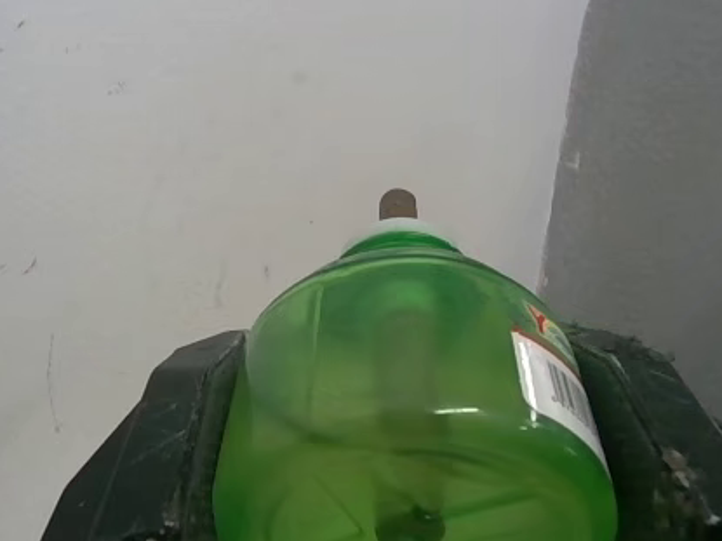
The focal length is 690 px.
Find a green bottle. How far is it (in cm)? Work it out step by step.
Location: (413, 486)
Opposite edges: (214, 489), (578, 382)
Size in pixels = sqrt((578 - 214)**2 + (489 - 382)**2) = 379 px
Physical size ~ 4.2 cm
Depth = focal length * physical size / size in pixels = 690 * 4.2 / 379 = 7.6 cm
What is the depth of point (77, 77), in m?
0.189
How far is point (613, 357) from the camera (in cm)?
8.1
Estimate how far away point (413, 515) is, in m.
0.074
